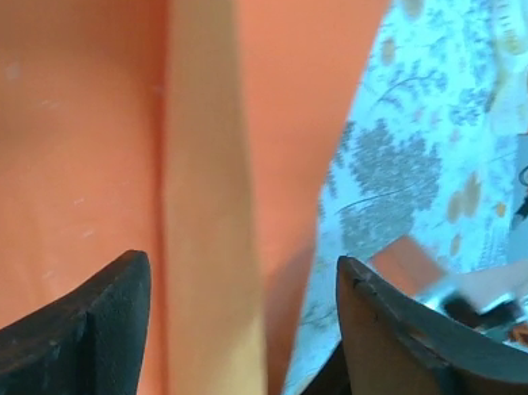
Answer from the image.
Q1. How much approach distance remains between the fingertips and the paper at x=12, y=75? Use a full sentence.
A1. For the fingertips to be even with the paper at x=12, y=75, the arm must advance 3.0in.

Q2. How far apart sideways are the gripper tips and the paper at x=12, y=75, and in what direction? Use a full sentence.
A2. The left-right offset of the paper at x=12, y=75 with respect to the end effector is 3.3in to the left.

